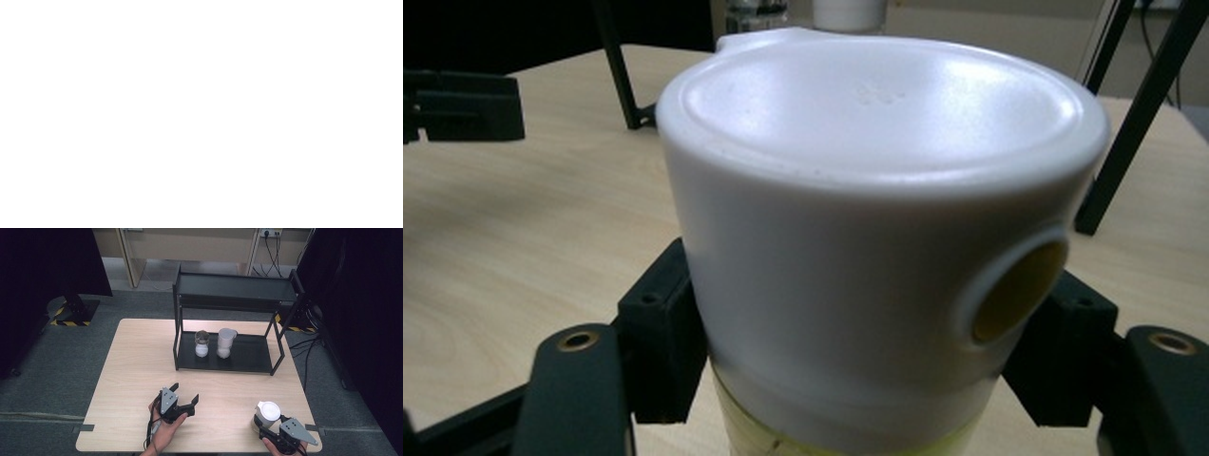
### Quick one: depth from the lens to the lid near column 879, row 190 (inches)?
In this image, the depth of the lid near column 879, row 190 is roughly 1.3 inches.

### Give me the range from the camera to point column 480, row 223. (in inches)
In camera coordinates, point column 480, row 223 has a depth of 10.7 inches.

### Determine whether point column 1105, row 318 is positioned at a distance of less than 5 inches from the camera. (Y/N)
Y.

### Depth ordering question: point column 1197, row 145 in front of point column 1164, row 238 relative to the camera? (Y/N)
N.

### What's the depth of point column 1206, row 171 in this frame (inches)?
Point column 1206, row 171 sits 12.8 inches from the camera.

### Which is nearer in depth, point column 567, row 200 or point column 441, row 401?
Looking at point column 567, row 200 and point column 441, row 401, the camera sits closer to point column 441, row 401.

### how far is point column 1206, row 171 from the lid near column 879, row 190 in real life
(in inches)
The actual distance between the lid near column 879, row 190 and point column 1206, row 171 is close to 16.9 inches.

